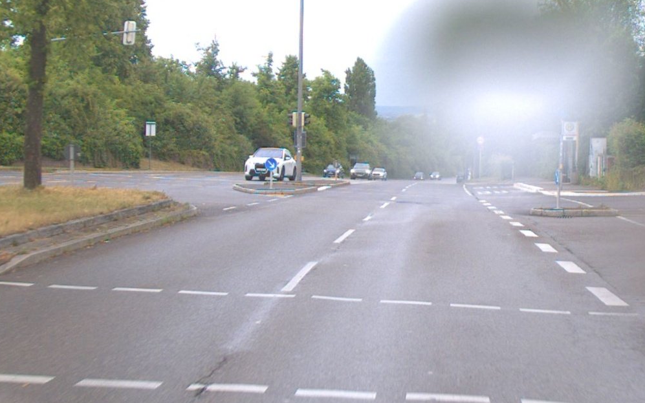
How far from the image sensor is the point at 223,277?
500 inches

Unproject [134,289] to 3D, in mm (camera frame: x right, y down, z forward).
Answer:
(-2037, 907, 11591)

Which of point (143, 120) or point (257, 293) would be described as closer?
point (257, 293)

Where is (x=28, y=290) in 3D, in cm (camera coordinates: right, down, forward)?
(-311, 89, 1142)

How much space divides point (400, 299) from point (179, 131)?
6547 centimetres

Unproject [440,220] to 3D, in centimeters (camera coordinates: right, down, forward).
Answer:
(281, 42, 2490)

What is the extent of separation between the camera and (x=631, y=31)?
57094mm

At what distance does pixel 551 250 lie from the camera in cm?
1771

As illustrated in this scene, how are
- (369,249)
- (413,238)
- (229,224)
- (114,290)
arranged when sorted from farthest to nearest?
1. (229,224)
2. (413,238)
3. (369,249)
4. (114,290)

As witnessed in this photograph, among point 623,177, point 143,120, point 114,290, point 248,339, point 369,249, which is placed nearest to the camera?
point 248,339

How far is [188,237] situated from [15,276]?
18.4 feet

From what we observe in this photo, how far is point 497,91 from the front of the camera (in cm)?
7866

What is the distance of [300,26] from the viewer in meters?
46.7

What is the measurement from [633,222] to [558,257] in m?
8.52

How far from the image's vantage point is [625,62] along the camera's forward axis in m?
53.6

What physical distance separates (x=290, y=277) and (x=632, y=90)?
4377 centimetres

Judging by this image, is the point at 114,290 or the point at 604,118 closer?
the point at 114,290

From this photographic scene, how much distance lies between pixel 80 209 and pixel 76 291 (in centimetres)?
632

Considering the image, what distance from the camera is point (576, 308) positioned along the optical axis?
437 inches

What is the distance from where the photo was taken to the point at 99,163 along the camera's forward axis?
2331 inches

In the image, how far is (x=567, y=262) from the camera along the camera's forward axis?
52.7ft

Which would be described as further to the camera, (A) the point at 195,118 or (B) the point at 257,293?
(A) the point at 195,118

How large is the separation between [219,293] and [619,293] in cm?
476
